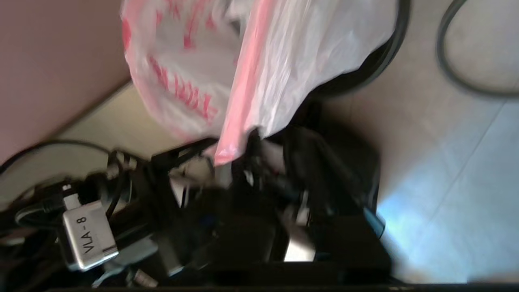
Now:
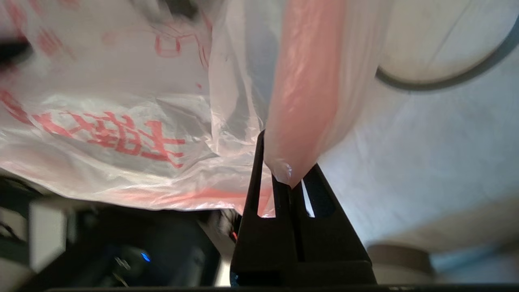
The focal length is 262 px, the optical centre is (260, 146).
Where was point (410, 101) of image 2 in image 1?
[506, 109]
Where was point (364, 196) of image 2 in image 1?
[456, 215]
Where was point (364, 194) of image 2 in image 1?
[456, 213]
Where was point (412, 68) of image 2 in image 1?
[504, 73]
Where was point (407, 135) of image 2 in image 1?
[506, 148]
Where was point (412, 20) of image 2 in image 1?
[498, 24]
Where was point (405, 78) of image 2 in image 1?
[495, 84]
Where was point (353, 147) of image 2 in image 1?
[439, 158]
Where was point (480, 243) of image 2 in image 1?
out of view
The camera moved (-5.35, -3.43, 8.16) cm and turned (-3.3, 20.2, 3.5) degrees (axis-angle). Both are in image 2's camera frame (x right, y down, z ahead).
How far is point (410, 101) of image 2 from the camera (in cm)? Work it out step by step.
In image 1: (506, 109)
Lens distortion: small
Without the rotation = (506, 109) rotated by (3.3, -20.2, -3.5) degrees = (370, 93)
Disparity in x = 370 − 410 = -40 px
Pixels from centre = 370 − 260 = 110 px
Depth = (focal length × move right − pixels from centre × move ahead) / disparity = (262 × (-5.35) − 110 × 8.16) / (-40) = (-1401.7 − 897.6) / (-40) = -2299.3 / (-40) = 57.5 cm
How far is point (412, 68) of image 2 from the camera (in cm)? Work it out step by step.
In image 1: (504, 73)
Lens distortion: small
Without the rotation = (504, 73) rotated by (3.3, -20.2, -3.5) degrees = (368, 64)
Disparity in x = 368 − 412 = -44 px
Pixels from centre = 368 − 260 = 108 px
Depth = (focal length × move right − pixels from centre × move ahead) / disparity = (262 × (-5.35) − 108 × 8.16) / (-44) = (-1401.7 − 881.28) / (-44) = -2282.98 / (-44) = 51.9 cm
